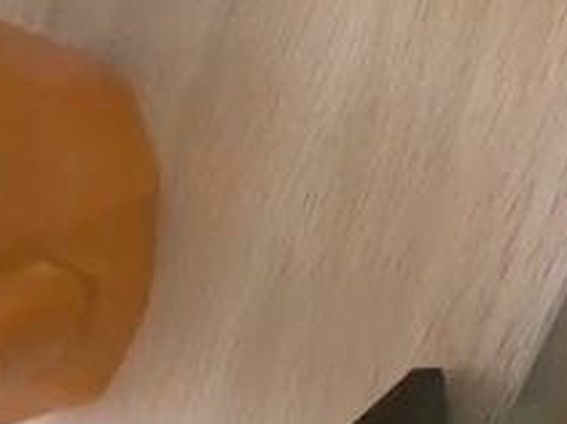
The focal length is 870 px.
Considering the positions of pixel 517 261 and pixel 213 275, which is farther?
pixel 213 275

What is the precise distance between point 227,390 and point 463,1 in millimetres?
75

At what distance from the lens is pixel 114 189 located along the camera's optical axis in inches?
6.24

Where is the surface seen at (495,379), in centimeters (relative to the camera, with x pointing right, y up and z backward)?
(2.8, -2.2, -10.9)

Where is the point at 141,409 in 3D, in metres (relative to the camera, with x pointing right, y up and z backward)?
(-0.025, -0.036, -0.165)

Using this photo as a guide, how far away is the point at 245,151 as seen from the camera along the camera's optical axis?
0.488 ft

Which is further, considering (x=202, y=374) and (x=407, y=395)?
(x=202, y=374)

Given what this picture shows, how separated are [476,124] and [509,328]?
0.028 metres

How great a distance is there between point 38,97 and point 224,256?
3.9 cm

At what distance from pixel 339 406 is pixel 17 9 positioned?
0.124m

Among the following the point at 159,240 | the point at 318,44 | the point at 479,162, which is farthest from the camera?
the point at 159,240

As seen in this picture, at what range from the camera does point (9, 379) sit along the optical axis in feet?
0.470

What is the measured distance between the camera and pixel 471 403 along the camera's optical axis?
11.2 centimetres

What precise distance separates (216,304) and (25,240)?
0.031 metres

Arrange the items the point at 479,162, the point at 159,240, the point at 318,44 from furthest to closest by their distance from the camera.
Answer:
the point at 159,240
the point at 318,44
the point at 479,162

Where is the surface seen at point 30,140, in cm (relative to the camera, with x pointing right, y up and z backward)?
(-3.9, 1.1, -14.8)

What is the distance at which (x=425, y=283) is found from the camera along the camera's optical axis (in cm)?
11.9

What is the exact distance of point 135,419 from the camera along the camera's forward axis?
0.166 metres

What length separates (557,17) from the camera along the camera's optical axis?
10.6 centimetres

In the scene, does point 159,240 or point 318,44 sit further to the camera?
point 159,240

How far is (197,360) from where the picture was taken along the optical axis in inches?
6.07

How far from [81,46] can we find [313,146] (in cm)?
7.0

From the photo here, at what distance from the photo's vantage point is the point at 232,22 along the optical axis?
0.501 ft
